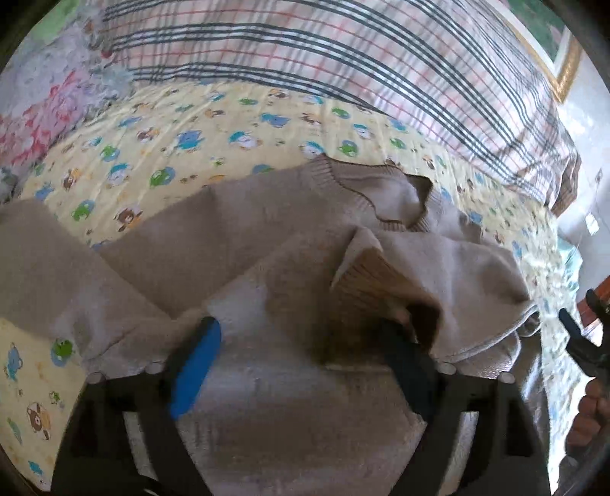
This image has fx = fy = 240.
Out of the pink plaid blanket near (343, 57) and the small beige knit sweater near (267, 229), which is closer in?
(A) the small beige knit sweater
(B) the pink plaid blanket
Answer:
A
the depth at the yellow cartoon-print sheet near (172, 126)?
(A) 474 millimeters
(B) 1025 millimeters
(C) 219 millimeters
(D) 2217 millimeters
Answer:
C
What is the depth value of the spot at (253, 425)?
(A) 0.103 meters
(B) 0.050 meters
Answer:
A
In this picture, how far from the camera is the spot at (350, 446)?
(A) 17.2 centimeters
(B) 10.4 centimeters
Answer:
B
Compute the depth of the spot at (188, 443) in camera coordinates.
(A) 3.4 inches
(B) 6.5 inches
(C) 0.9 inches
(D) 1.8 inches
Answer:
A
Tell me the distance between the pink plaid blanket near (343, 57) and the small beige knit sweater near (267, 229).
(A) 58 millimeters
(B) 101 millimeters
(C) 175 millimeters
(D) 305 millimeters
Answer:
D
